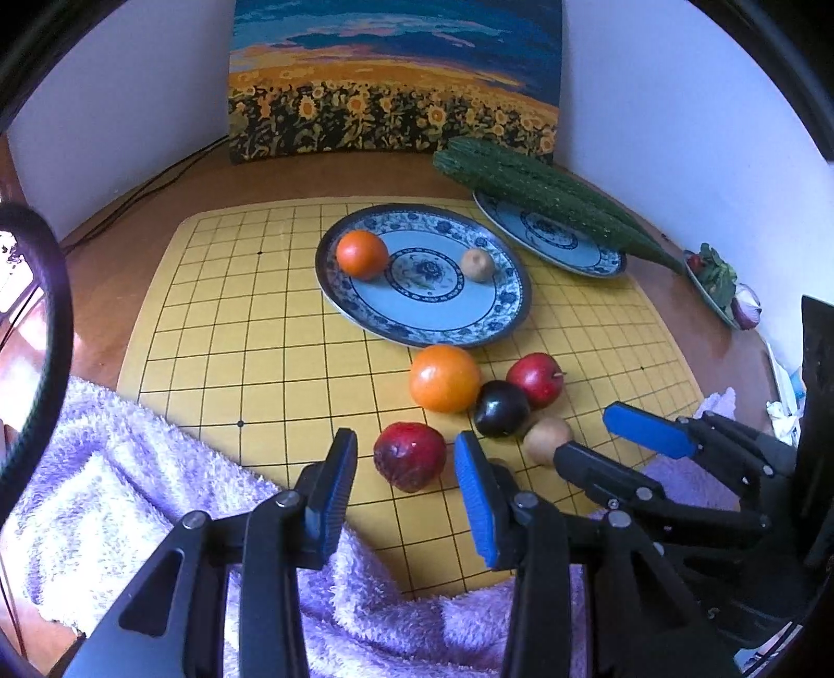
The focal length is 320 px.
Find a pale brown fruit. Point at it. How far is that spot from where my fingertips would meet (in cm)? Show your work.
Where the fingertips would meet: pixel (402, 439), depth: about 13.1 cm
Pale brown fruit: pixel (476, 262), depth: about 20.3 cm
Ahead = object depth - fingertip depth = 20.3 - 13.1 = 7.2 cm
Right of the fingertips: about 4.9 cm
Down from the fingertips: about -9.7 cm
Straight-line distance = sqrt(ahead^2 + right^2 + down^2) = sqrt(7.2^2 + 4.9^2 + (-9.7)^2) = 13.0 cm
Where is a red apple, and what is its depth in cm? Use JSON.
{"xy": [537, 373], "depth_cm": 15.3}
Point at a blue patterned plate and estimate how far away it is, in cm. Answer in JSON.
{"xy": [424, 302], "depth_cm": 20.0}
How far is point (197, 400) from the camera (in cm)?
14.6
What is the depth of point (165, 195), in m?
0.267
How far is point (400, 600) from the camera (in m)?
0.102
